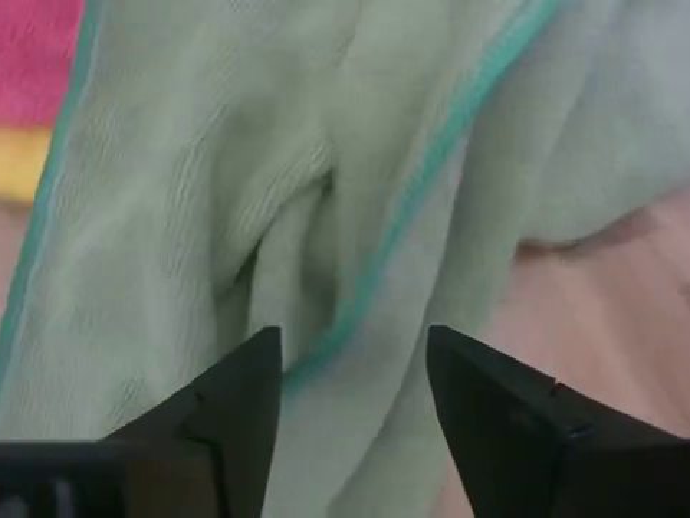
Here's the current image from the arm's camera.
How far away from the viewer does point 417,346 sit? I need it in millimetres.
159 mm.
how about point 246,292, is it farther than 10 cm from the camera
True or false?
True.
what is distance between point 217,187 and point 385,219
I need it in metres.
0.053 m.
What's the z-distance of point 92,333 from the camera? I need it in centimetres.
14.0 cm.
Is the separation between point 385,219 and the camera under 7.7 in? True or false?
True.
